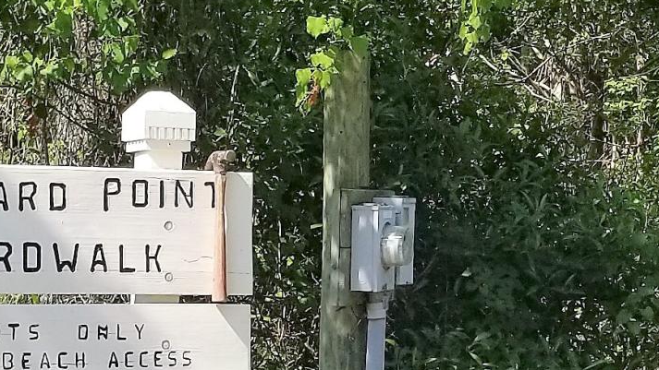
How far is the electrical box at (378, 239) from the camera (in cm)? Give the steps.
Endpoints: (383, 197), (381, 293)
Real size ≈ 32.1 cm
Size in the image = √((383 - 381)² + (293 - 197)²) = 96 px
Focal length ≈ 1390 px
Depth = focal length · real size / size in the image = 1390 · 32.1 / 96 = 464.8 cm
